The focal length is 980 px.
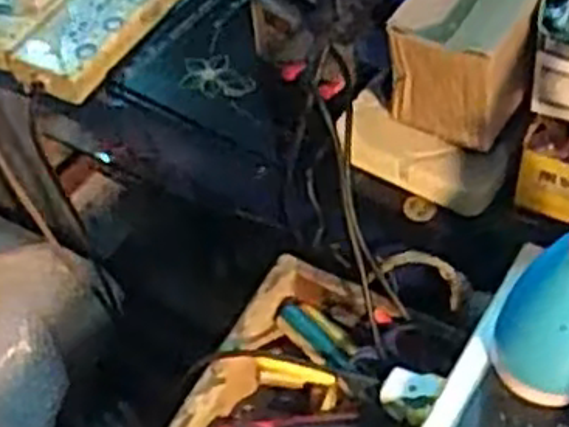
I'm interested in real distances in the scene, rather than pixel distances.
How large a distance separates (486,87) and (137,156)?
574 mm

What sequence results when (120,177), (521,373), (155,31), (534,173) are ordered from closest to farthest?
(521,373), (534,173), (155,31), (120,177)

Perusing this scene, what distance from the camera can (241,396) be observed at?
0.82 metres

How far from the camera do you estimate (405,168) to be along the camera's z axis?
0.80 m

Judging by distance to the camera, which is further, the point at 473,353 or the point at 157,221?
the point at 157,221

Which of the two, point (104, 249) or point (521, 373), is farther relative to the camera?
point (104, 249)

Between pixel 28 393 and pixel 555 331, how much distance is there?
2.115ft

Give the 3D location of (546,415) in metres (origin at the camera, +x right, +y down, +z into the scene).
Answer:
(0.183, 0.141, 0.665)

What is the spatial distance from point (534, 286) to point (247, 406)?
311 millimetres

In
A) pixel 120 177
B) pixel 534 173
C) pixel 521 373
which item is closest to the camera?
pixel 521 373

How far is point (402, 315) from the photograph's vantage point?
0.80 meters

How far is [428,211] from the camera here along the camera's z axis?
2.613 feet

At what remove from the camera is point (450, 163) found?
0.78 m

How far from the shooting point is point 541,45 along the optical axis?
2.271ft

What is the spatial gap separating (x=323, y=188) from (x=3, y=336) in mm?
425

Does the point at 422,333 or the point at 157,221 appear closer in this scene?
the point at 422,333

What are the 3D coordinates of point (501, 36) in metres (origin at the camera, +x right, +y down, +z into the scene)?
(0.151, -0.123, 0.682)

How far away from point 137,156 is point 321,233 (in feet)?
1.33

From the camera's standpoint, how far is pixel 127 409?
4.267 feet

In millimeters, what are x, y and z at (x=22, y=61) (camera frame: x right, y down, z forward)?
(-224, -130, 896)

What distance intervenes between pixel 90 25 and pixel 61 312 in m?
0.33

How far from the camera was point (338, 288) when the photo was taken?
2.695ft

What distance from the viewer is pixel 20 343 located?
3.524ft
